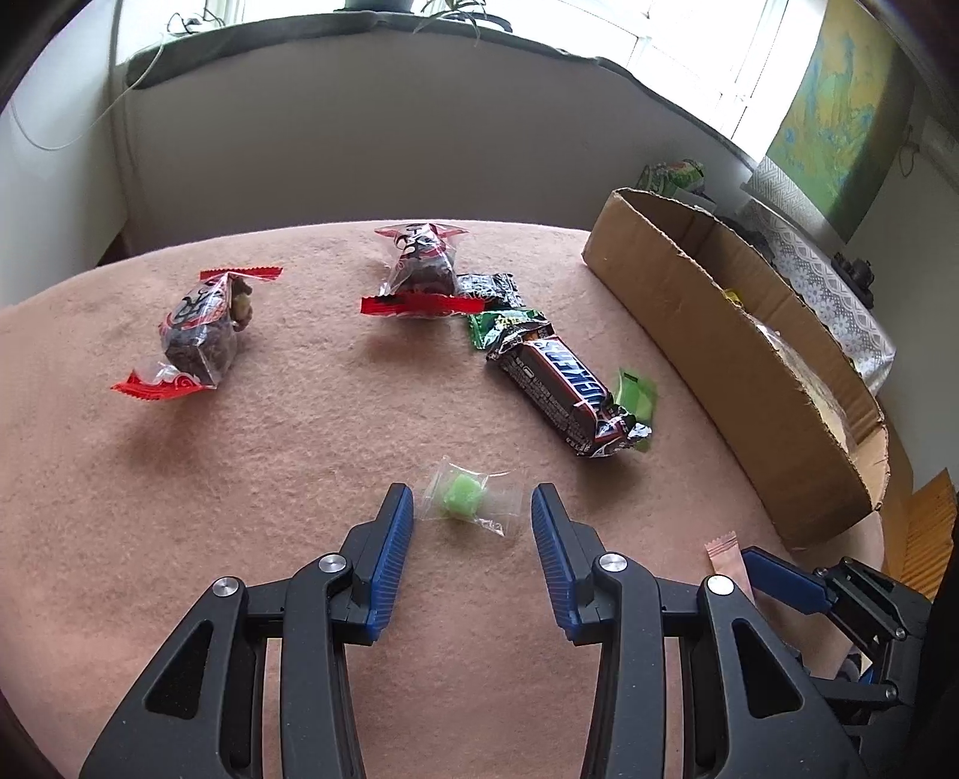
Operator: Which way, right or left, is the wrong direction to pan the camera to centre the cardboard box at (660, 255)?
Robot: left
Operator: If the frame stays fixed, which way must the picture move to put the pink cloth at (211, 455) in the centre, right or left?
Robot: right
